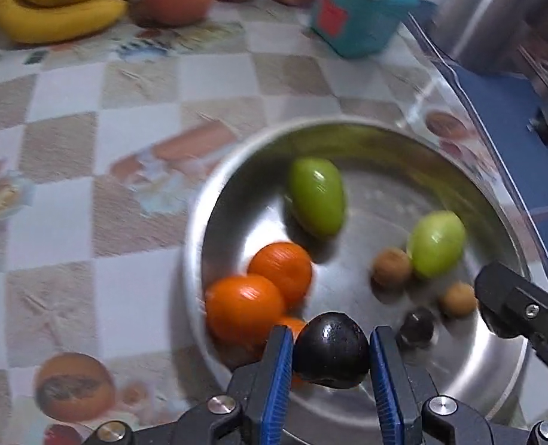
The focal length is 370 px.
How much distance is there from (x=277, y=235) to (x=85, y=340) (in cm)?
13.6

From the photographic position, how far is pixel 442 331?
22.2cm

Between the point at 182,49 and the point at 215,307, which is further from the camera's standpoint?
the point at 182,49

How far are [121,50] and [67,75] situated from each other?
0.05 metres

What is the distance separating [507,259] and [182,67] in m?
0.30

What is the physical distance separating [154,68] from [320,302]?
0.23 metres

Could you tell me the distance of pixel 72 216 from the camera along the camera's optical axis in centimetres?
21.6

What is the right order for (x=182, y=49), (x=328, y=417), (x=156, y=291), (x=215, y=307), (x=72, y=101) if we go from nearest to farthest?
(x=215, y=307) < (x=328, y=417) < (x=156, y=291) < (x=72, y=101) < (x=182, y=49)

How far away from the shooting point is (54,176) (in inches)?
8.87

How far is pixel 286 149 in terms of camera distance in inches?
9.46

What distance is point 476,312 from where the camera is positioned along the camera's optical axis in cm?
23.0

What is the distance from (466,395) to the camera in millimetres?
192

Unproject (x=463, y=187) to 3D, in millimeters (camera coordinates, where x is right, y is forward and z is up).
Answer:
(143, 253, 28)

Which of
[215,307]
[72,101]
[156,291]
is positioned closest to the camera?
[215,307]

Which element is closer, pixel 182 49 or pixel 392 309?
pixel 392 309

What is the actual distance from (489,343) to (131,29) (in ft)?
1.36

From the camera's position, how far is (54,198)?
218mm

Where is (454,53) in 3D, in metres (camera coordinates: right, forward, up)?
(0.223, 0.395, 0.222)

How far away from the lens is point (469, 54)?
15.14 inches

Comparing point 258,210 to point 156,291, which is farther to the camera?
point 258,210

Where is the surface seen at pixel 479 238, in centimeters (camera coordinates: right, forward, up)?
(15.6, 24.8, -1.2)

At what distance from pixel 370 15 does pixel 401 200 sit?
7.01 inches

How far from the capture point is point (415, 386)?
7.9cm
